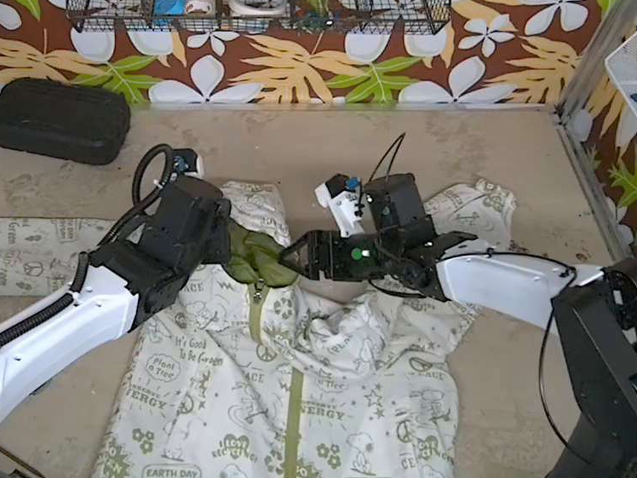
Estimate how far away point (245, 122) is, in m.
1.218
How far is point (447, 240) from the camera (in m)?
0.721
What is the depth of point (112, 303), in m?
0.570
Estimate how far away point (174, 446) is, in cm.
82.7
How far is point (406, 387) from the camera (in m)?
0.879
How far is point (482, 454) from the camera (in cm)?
83.5
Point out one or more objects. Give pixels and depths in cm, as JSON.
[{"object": "blue object in basket", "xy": [170, 2], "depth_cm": 94.7}, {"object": "black zippered case", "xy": [36, 117], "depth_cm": 114.4}]
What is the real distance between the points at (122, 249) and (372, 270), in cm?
34.6
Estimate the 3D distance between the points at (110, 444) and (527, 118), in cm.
97.4
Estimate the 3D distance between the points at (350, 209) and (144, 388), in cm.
38.0
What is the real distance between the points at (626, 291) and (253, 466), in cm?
50.3
